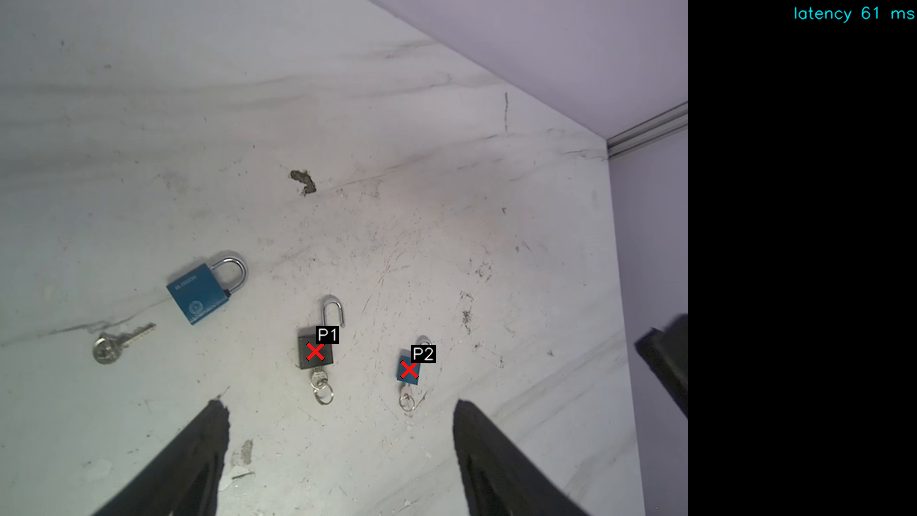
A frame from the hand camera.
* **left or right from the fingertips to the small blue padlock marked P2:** right
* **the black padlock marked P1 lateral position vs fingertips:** left: 1.0 inches
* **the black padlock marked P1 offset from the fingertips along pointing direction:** 5.8 inches
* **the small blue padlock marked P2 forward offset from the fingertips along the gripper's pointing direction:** 6.5 inches
